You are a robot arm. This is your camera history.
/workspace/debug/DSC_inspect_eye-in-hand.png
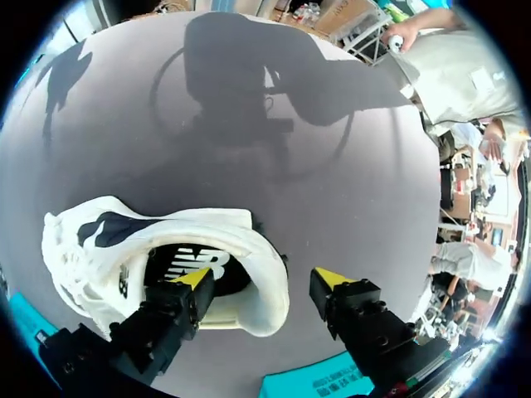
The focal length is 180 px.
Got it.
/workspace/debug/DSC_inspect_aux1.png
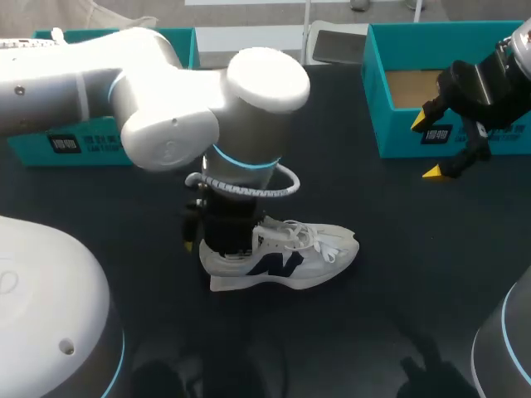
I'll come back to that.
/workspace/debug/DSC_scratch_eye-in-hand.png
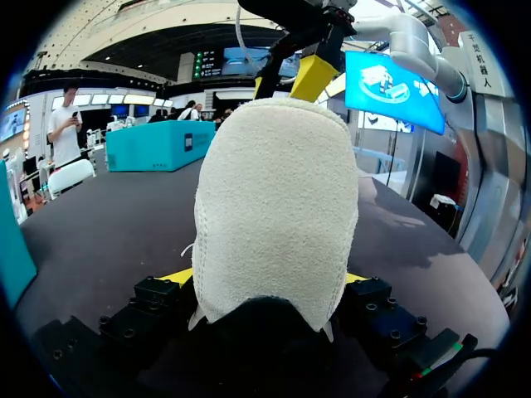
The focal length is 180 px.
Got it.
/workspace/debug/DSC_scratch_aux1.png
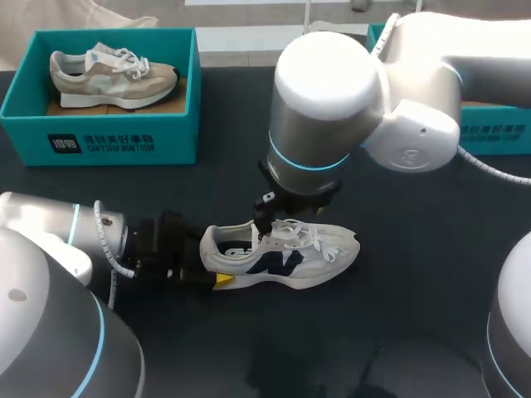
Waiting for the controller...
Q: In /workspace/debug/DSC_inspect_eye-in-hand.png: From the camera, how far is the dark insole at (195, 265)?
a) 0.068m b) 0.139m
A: b)
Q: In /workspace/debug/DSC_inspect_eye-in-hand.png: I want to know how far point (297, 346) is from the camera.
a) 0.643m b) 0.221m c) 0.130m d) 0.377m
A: b)
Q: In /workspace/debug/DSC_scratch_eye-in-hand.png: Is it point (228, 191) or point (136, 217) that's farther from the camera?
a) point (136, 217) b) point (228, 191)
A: a)
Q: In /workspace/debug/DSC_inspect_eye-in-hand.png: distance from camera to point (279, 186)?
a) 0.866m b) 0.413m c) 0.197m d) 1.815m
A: c)
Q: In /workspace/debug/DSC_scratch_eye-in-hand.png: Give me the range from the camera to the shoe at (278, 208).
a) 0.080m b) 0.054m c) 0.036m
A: b)
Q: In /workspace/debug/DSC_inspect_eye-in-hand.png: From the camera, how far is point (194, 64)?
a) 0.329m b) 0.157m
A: b)
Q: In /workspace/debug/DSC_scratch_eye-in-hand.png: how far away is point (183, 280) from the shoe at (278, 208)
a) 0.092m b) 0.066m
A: b)
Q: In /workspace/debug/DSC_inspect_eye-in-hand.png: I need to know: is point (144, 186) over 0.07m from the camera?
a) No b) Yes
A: b)
